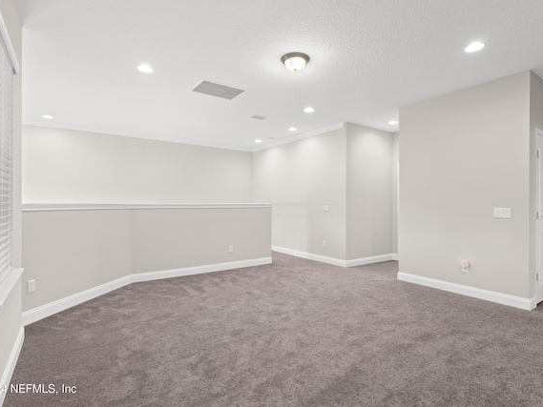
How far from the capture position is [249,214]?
5717 mm

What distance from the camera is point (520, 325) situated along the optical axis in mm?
2912

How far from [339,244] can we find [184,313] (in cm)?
339

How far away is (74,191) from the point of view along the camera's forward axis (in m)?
6.15

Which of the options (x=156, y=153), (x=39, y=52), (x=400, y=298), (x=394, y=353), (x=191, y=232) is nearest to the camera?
(x=394, y=353)

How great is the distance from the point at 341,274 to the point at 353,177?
1.86m

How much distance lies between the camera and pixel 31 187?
18.9ft

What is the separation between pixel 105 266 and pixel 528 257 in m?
5.15

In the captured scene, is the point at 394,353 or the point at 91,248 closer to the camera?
the point at 394,353

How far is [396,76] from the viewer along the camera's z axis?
3.61 m

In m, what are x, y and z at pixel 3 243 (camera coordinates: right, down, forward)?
(-1.81, 0.27, 2.08)

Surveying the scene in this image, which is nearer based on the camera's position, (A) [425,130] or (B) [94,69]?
(B) [94,69]

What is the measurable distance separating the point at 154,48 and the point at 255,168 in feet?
18.0

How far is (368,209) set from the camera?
6010mm

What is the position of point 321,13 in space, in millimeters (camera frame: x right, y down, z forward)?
(407, -1550, 2454)

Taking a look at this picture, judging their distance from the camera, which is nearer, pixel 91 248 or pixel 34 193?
pixel 91 248

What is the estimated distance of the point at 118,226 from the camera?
4.29 m

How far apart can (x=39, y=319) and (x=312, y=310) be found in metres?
2.77

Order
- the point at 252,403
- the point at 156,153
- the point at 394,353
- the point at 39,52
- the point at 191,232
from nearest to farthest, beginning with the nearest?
1. the point at 252,403
2. the point at 394,353
3. the point at 39,52
4. the point at 191,232
5. the point at 156,153

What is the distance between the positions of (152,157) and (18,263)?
4808 millimetres

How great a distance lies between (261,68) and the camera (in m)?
3.45

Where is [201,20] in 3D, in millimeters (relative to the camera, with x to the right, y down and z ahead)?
(-586, -1548, 2564)

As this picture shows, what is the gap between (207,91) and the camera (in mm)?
4223
